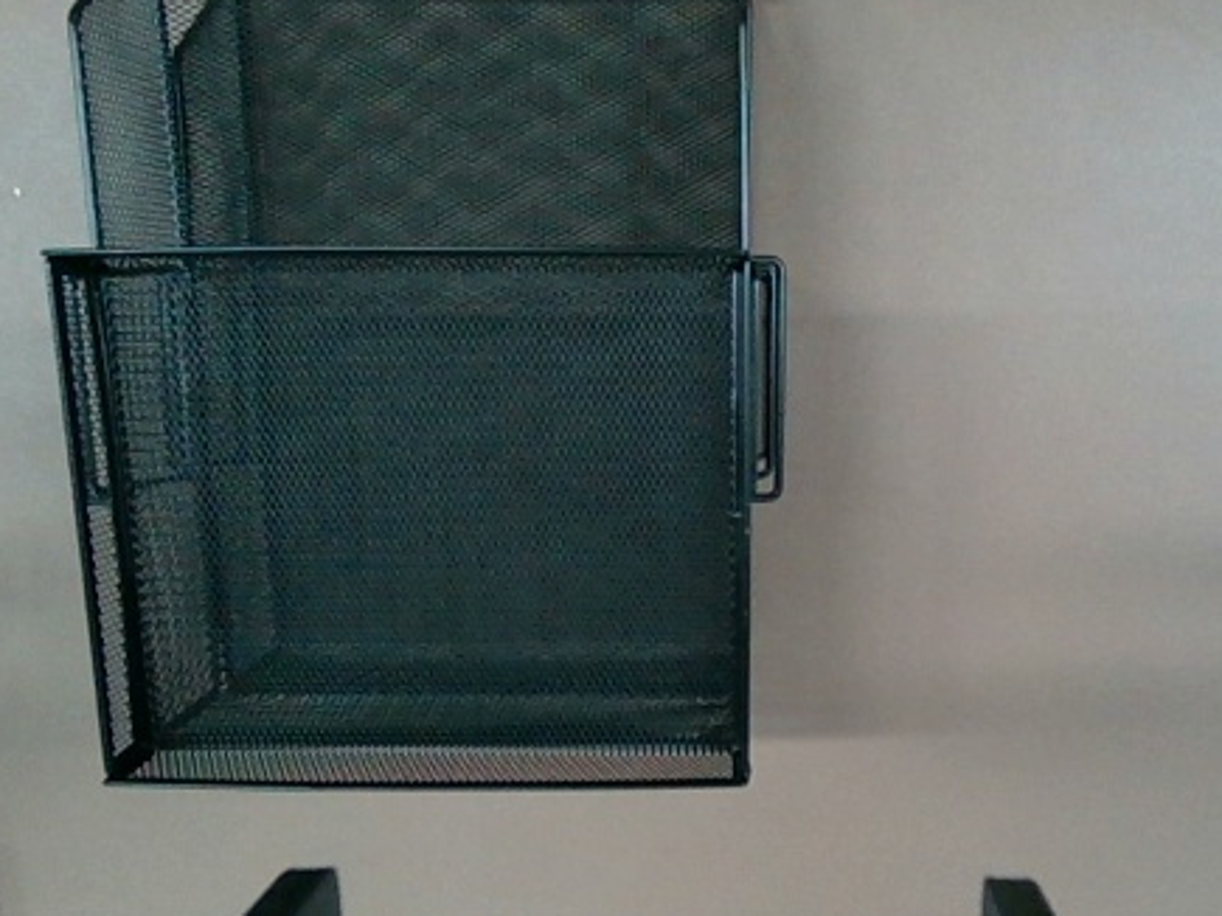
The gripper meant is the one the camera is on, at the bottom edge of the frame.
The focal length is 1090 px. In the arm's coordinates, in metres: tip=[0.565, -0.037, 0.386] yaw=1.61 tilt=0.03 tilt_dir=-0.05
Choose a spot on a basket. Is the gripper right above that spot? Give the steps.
Basket: pixel (419, 327)
Going straight down, the gripper lands at: (715, 520)
Error right in the image ≈ -0.140 m
Error up in the image ≈ 0.097 m
Image right, in the arm's axes = (cos(yaw), sin(yaw)) = (cos(1.61), sin(1.61)) = (-0.039, 0.999)
Image up, in the arm's axes = (-sin(yaw), cos(yaw)) = (-0.999, -0.039)
Move = error right × image right + error up × image up = -0.140 × (-0.039, 0.999) + 0.097 × (-0.999, -0.039) = (-0.091, -0.144) m
Target = tip + move = (0.565, -0.037) + (-0.091, -0.144) = (0.474, -0.181) m
Length of the move = √((-0.091)² + (-0.144)²) = 0.170 m
Lined up (within 0.02 m)? 0.170 ≥ 0.02, so no
